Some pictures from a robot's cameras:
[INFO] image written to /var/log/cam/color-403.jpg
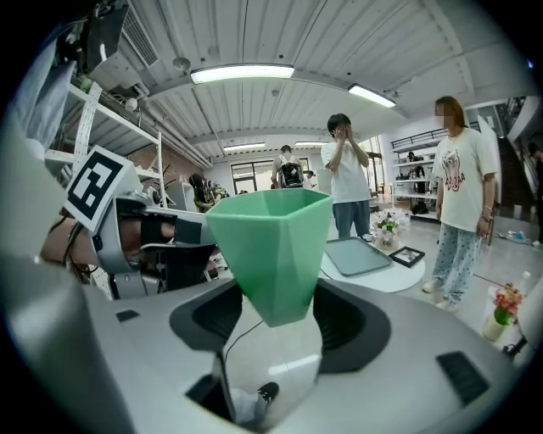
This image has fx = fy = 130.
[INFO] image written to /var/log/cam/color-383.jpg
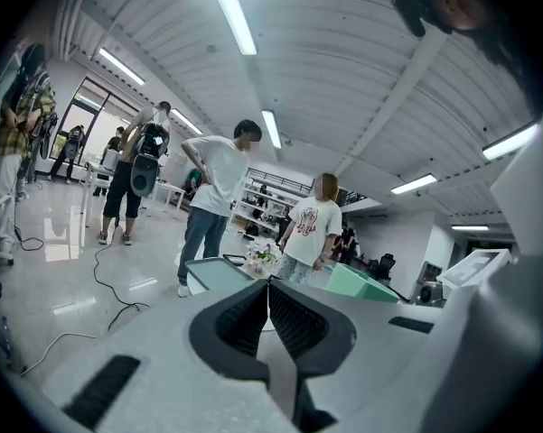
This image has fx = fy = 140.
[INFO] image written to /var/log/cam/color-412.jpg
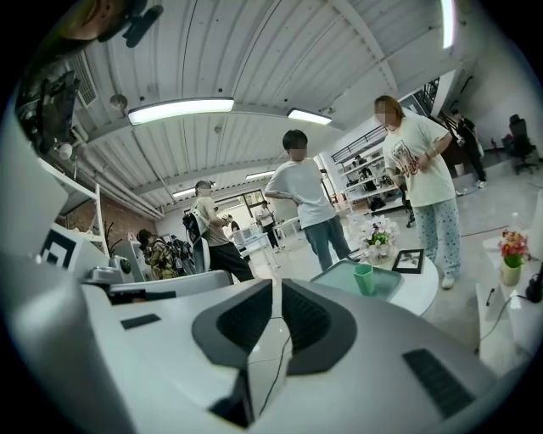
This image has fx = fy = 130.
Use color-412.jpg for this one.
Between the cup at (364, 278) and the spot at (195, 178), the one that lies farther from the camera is the spot at (195, 178).
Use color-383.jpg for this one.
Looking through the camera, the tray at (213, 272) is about 0.54 m away.
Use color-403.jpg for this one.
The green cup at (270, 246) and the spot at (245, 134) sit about 3.77 m from each other.
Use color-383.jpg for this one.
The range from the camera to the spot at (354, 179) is 3.58 m.
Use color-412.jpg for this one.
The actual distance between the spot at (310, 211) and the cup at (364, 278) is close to 0.72 m.
